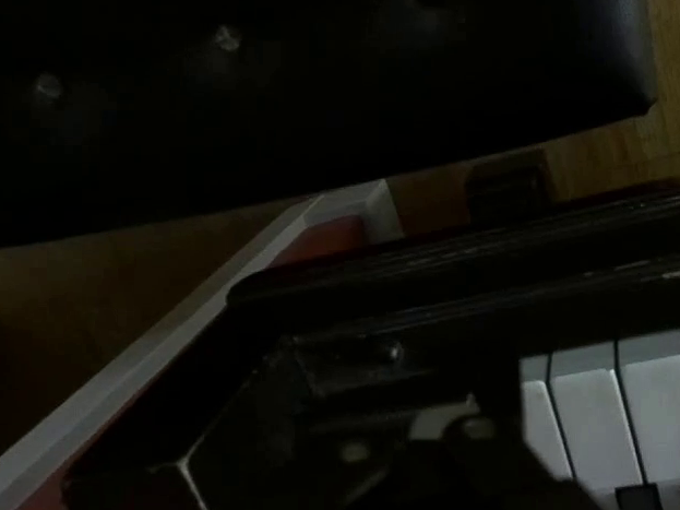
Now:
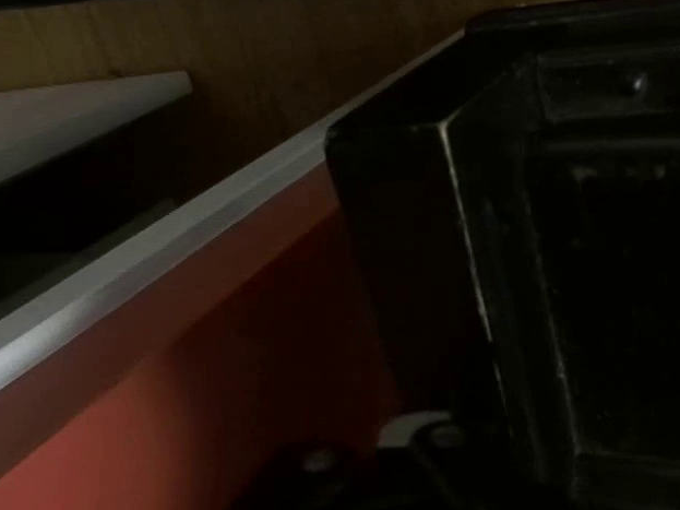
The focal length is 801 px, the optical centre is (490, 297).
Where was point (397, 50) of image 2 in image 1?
[204, 253]
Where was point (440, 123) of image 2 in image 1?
[180, 461]
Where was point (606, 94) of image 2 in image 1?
[366, 365]
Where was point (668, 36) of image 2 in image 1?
[415, 301]
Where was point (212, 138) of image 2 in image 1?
[13, 369]
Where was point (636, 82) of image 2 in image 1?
[393, 351]
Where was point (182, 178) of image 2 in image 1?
out of view
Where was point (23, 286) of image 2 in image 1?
out of view
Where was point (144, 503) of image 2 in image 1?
out of view
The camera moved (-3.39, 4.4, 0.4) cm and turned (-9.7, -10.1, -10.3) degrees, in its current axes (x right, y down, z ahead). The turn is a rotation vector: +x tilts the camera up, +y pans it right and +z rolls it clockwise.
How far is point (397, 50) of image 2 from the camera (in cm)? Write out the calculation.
Match in image 1: (204, 253)
Lens distortion: small
Without the rotation = (204, 253) rotated by (9.7, 10.1, 10.3) degrees = (373, 82)
Parallax in y = 82 − 50 = 32 px
Pixels from centre = 82 − 297 = -215 px
Depth = (focal length × move down − pixels from centre × move ahead) ÷ parallax = (801 × 4.4 − (-215) × 0.4) ÷ 32 = (3524.4 − (-86)) ÷ 32 = 3610.4 ÷ 32 = 112.8 cm
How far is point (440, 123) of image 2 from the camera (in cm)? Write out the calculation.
Match in image 1: (180, 461)
Lens distortion: small
Without the rotation = (180, 461) rotated by (9.7, 10.1, 10.3) degrees = (326, 277)
Parallax in y = 277 − 123 = 154 px
Pixels from centre = 277 − 297 = -20 px
Depth = (focal length × move down − pixels from centre × move ahead) ÷ parallax = (801 × 4.4 − (-20) × 0.4) ÷ 154 = (3524.4 − (-8)) ÷ 154 = 3532.4 ÷ 154 = 22.9 cm
